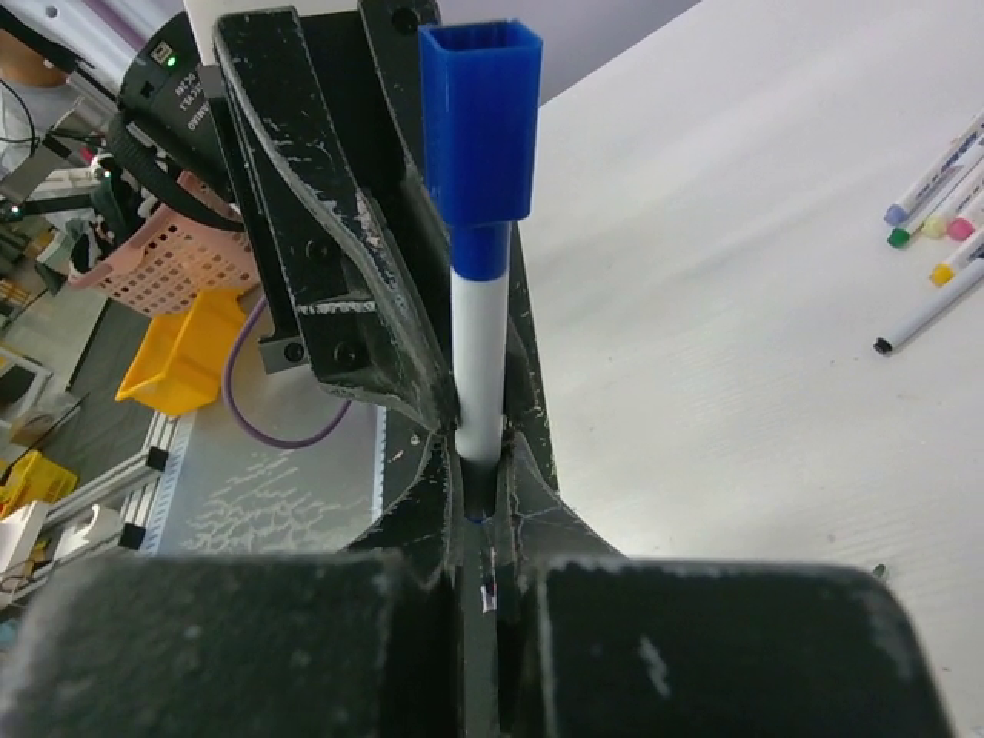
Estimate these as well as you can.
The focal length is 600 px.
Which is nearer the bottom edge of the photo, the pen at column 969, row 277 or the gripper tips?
The gripper tips.
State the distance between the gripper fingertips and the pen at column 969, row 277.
Approx. 33.0 cm.
